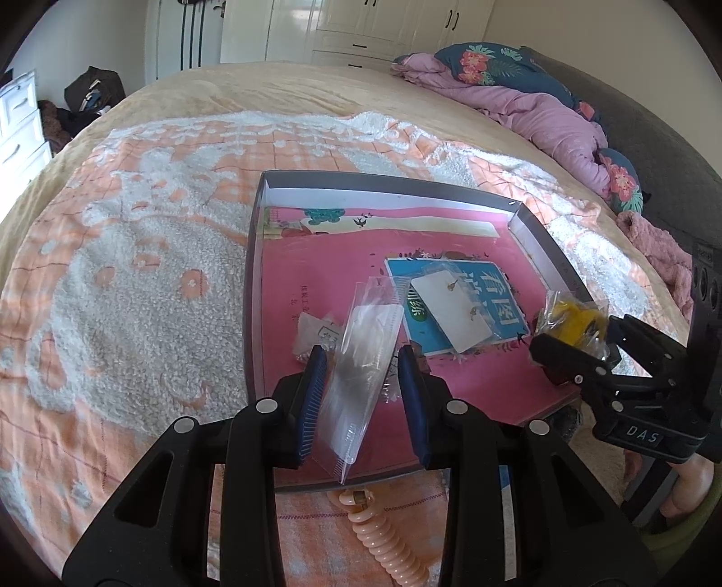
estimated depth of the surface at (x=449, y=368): 6.9in
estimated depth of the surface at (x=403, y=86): 39.4in
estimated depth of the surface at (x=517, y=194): 14.2in
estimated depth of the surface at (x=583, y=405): 6.0in
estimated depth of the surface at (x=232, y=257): 7.7in
